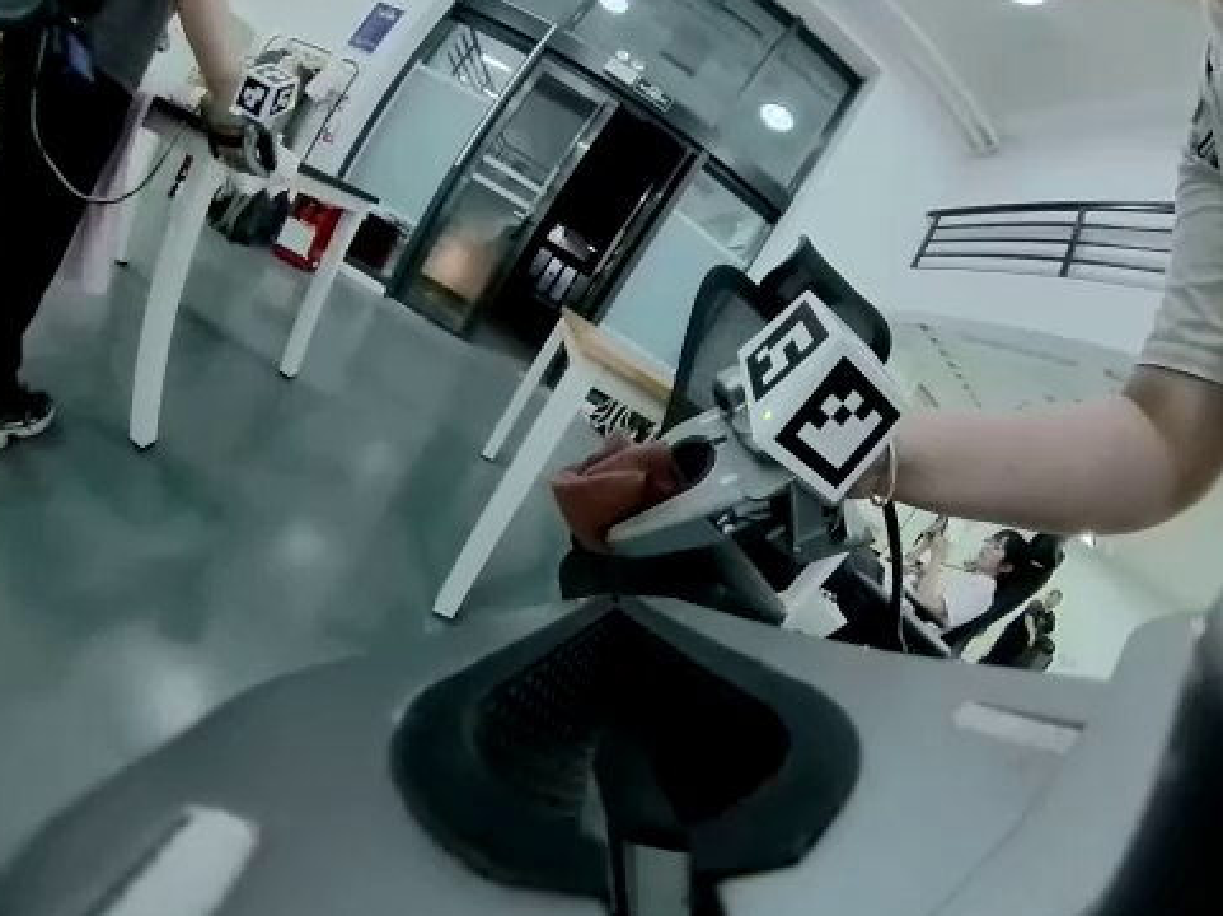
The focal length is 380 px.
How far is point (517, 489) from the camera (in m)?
0.74
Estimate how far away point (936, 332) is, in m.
3.22
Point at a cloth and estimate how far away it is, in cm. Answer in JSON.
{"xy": [629, 477], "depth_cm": 23.4}
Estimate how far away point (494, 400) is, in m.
2.33
